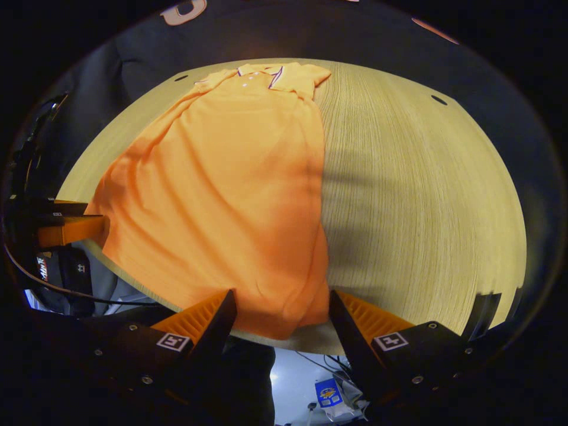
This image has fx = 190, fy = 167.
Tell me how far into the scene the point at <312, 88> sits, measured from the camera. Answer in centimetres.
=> 25.3
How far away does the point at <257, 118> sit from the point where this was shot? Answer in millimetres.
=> 213
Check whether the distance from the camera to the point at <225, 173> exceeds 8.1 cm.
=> yep
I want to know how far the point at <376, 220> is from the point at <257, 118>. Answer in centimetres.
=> 19.4
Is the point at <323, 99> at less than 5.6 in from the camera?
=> nope
